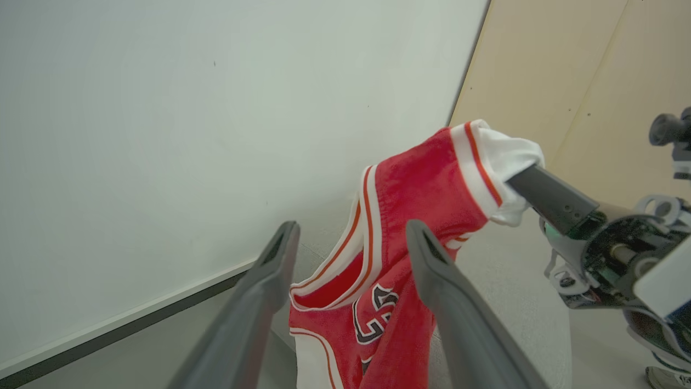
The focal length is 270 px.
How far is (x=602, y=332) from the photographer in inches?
34.11

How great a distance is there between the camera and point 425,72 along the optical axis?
1.222 m

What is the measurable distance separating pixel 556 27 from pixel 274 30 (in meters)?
1.287

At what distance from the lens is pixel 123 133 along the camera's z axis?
45.6cm

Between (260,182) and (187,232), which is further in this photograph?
(260,182)

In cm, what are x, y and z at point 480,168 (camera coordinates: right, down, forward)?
(8.4, -1.6, 16.7)

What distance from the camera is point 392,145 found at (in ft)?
4.064

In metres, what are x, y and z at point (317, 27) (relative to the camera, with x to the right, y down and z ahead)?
(-0.069, -0.422, 0.689)

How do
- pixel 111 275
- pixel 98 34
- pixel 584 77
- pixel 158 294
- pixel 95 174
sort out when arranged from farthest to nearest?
pixel 584 77 > pixel 158 294 > pixel 111 275 > pixel 95 174 > pixel 98 34

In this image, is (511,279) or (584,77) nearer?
(511,279)

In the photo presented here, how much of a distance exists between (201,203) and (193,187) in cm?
4.7

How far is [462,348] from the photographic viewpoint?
0.061 m

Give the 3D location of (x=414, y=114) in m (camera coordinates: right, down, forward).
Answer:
(0.328, -0.379, 1.284)

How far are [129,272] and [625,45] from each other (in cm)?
184.7

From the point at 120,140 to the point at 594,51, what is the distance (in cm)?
167.3

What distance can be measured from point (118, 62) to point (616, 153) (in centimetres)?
171.0

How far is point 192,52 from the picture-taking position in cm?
49.5

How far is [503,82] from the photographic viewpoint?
1.337m

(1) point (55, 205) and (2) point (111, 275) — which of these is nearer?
(1) point (55, 205)

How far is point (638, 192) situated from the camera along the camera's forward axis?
109.6cm

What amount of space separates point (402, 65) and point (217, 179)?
32.12 inches

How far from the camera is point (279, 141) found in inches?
28.75

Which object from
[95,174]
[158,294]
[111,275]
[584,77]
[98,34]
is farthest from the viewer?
[584,77]
